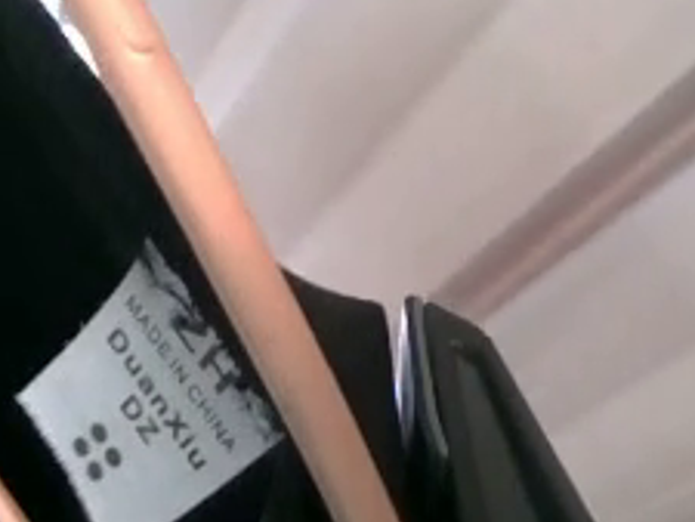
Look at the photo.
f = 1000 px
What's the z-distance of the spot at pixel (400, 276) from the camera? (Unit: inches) It's about 45.0 in away.
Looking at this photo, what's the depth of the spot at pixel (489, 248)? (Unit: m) Around 1.054 m.
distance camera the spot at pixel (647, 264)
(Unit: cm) 94.2 cm.
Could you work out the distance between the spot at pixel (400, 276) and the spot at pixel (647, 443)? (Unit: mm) Roughly 324 mm.
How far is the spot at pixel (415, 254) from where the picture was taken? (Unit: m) Looks like 1.115 m.
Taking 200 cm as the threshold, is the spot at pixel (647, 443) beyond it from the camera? no
